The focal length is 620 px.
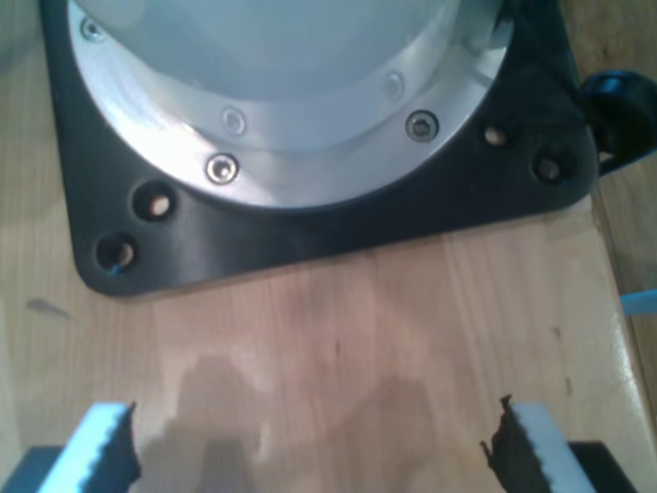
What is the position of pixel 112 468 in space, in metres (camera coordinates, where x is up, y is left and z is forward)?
(-0.039, 0.039, 0.113)

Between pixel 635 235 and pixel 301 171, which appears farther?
pixel 635 235

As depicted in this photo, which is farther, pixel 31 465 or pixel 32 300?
pixel 32 300

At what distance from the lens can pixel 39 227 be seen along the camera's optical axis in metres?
0.183

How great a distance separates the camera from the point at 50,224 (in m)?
0.182

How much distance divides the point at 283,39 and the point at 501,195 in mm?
101

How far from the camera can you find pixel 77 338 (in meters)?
0.178

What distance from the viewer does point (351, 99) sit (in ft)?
0.364

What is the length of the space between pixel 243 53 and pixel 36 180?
0.120 metres

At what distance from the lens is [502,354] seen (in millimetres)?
170

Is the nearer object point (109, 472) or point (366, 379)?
point (109, 472)

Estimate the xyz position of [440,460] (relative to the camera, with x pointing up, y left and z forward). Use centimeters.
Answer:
(-5.6, -3.0, 16.8)

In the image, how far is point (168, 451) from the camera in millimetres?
172

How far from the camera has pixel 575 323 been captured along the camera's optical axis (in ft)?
0.559

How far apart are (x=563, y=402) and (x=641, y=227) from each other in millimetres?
883

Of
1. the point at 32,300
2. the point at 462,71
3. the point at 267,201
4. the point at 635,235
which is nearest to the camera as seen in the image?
the point at 462,71

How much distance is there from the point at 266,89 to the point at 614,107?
108 mm

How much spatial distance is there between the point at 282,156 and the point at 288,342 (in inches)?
2.27

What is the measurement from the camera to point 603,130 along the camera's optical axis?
0.171 m

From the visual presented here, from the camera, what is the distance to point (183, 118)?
5.41 inches

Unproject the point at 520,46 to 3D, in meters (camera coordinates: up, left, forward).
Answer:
(0.050, -0.047, 0.154)

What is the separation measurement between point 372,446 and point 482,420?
3.0 cm

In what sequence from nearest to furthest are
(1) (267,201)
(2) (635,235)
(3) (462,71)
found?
(3) (462,71), (1) (267,201), (2) (635,235)
